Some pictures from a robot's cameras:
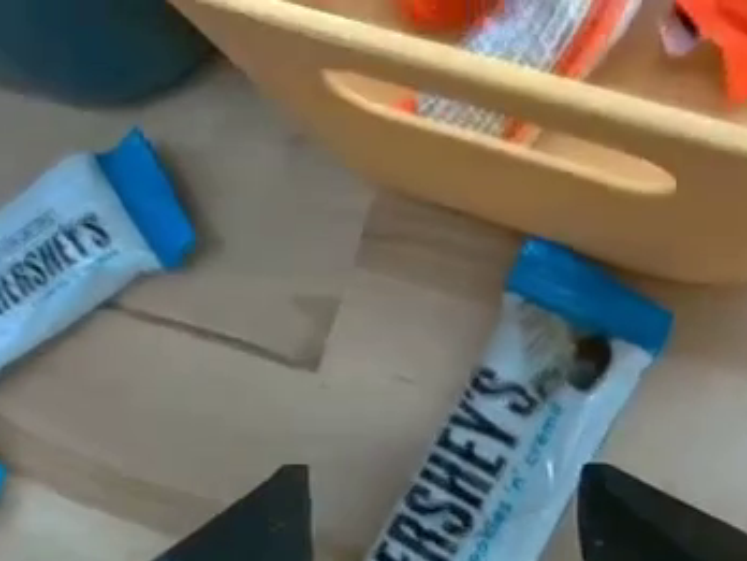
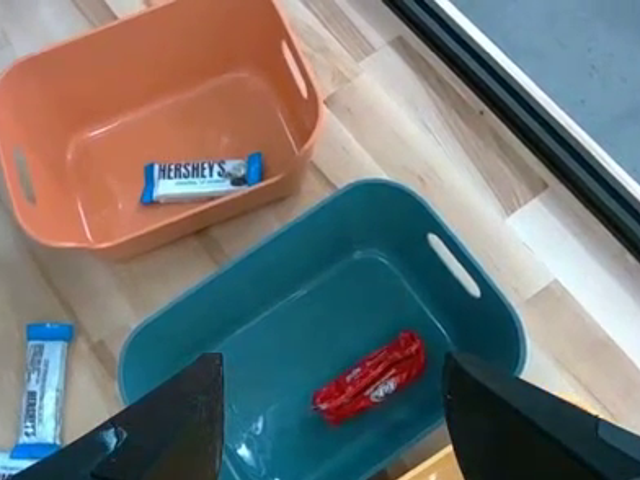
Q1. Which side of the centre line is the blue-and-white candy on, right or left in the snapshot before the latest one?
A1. right

